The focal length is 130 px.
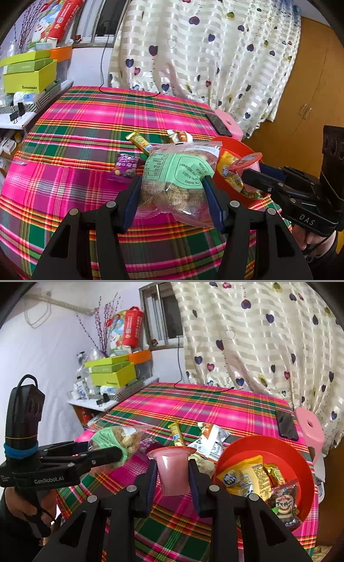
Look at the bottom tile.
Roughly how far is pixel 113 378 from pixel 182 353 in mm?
449

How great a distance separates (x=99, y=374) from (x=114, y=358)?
127mm

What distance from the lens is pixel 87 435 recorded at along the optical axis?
1.398 feet

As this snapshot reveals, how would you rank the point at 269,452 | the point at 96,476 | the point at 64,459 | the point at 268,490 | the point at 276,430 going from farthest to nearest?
the point at 276,430
the point at 96,476
the point at 269,452
the point at 268,490
the point at 64,459

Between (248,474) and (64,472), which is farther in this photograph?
(248,474)

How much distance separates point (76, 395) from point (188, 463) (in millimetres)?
1132

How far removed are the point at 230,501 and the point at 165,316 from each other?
1066 mm

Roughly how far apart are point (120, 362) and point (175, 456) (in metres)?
0.706

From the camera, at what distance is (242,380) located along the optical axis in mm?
598

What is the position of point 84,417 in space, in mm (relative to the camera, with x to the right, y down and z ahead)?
(-798, -99, 1028)

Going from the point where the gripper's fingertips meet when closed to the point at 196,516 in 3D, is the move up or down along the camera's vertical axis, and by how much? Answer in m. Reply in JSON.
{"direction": "down", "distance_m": 0.114}

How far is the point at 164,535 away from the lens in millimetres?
166

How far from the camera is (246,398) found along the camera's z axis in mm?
501

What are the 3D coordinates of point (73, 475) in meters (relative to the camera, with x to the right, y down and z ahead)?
(-0.084, 0.040, 0.086)

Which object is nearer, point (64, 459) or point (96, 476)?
point (64, 459)

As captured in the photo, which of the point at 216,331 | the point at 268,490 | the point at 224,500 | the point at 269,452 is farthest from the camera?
the point at 216,331

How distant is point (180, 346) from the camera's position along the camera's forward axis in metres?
0.723

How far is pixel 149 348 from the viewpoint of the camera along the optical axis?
80.5 cm

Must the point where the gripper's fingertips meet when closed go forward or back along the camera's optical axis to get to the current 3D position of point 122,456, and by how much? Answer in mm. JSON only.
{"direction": "forward", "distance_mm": 23}

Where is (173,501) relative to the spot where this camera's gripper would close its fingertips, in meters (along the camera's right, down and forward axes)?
(0.003, 0.099, 0.089)

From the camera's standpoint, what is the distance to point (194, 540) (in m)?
0.153

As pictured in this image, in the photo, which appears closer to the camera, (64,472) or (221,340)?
(64,472)

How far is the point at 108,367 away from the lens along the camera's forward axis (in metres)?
0.575

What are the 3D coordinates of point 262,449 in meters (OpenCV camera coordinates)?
(0.217, 0.049, 0.259)

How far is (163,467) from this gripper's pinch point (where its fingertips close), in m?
0.021

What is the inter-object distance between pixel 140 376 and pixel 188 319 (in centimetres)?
48.8

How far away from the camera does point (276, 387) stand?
518mm
